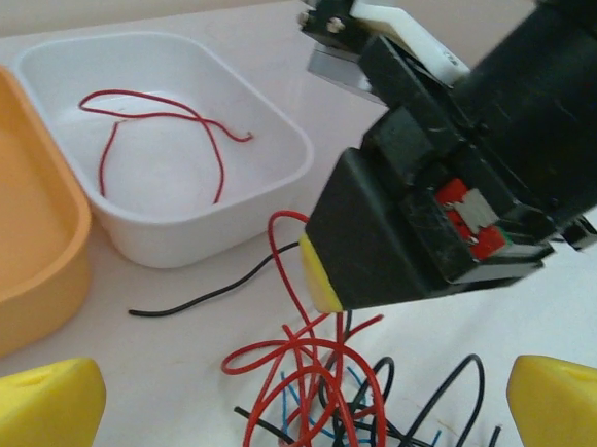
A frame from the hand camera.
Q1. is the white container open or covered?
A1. It's open, with no lid on it.

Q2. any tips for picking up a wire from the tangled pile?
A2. Grip one loose end, pull slowly

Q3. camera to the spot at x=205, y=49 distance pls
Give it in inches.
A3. I'd estimate 15.2 inches.

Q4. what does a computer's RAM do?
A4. It temporarily holds the data and programs the computer is currently using.

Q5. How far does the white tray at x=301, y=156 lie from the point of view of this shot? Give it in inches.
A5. 12.3 inches.

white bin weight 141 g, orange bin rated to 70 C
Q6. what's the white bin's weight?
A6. 141 g

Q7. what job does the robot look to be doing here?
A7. It seems to be sorting wires from a tangled pile into containers.

